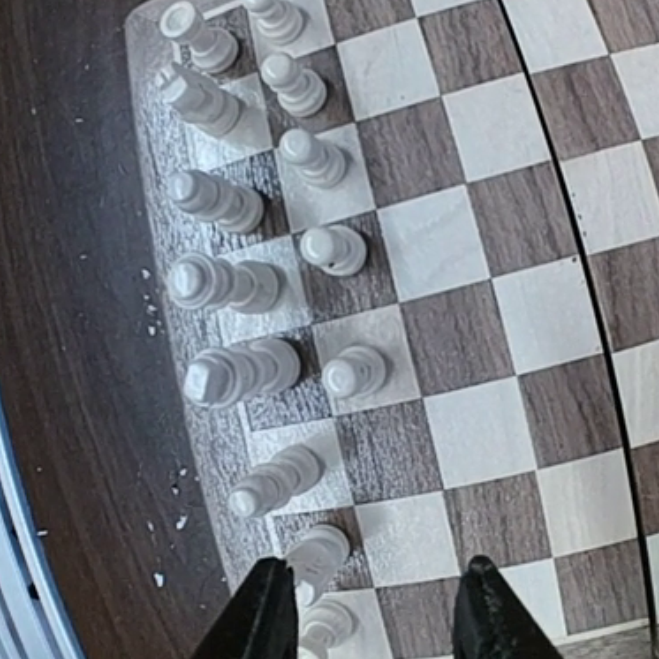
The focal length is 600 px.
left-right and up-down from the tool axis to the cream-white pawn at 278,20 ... left by 32 millimeters and up by 85 millimeters
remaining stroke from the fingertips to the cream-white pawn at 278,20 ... 148 millimeters
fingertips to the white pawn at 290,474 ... 87 millimeters
